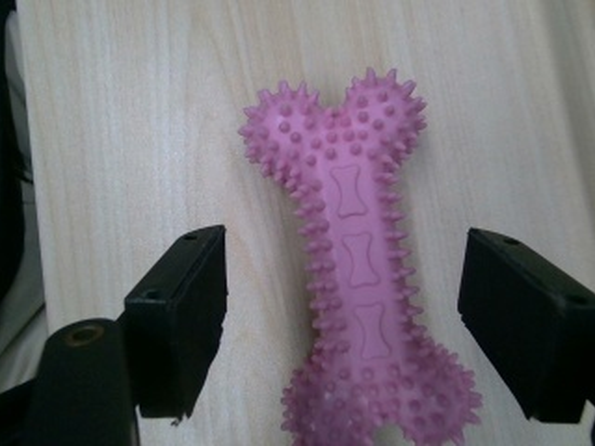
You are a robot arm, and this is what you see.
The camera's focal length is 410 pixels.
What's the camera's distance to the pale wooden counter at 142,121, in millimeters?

154 mm

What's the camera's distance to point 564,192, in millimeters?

147 mm

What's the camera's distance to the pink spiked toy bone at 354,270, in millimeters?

118 mm

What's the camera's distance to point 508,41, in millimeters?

152 mm

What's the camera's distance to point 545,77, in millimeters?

151 mm

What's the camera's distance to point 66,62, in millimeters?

157 mm

